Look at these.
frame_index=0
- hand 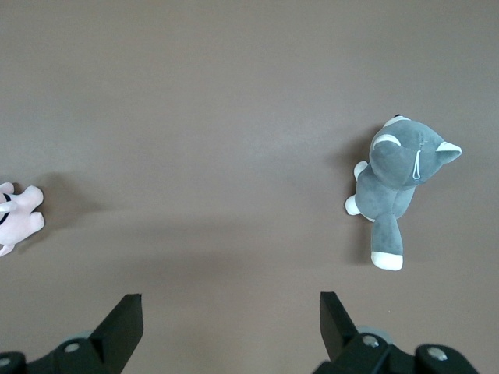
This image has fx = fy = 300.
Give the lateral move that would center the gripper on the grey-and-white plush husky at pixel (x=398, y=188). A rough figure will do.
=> 27 cm to the right
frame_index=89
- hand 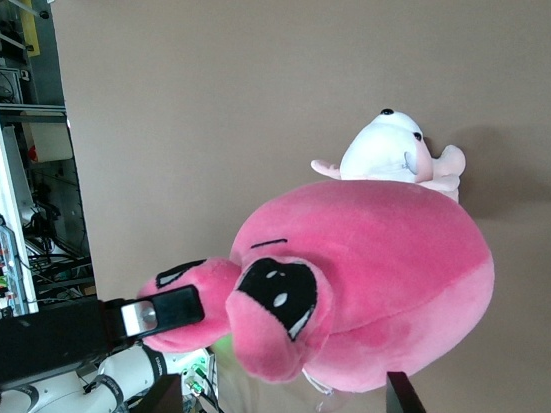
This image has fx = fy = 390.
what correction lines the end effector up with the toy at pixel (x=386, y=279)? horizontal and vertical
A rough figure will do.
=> 5 cm to the right, then 4 cm up
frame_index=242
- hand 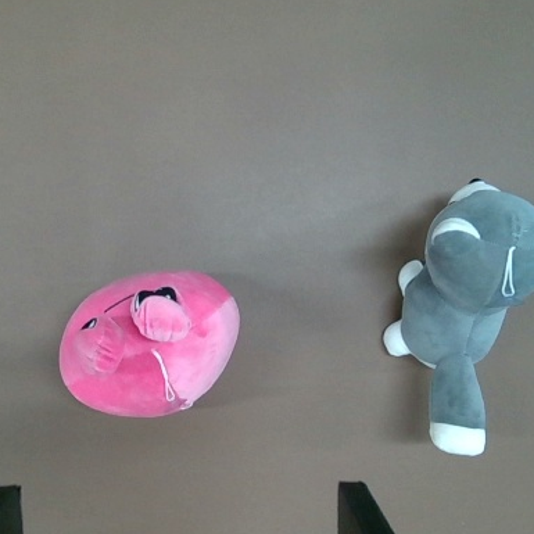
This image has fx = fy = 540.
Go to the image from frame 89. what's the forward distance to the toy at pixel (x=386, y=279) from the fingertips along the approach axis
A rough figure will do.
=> 2 cm
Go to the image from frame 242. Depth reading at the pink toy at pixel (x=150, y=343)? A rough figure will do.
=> 47 cm
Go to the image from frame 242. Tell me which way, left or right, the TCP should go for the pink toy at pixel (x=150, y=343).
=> left
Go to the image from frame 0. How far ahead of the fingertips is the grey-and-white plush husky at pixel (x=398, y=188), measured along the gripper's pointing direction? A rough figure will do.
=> 35 cm
